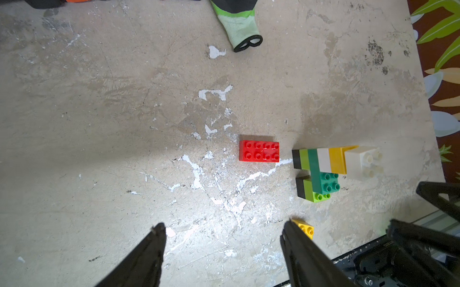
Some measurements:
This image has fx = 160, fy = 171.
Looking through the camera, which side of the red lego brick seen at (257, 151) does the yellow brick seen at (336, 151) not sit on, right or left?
left
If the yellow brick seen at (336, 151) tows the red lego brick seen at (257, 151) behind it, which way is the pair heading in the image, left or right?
right
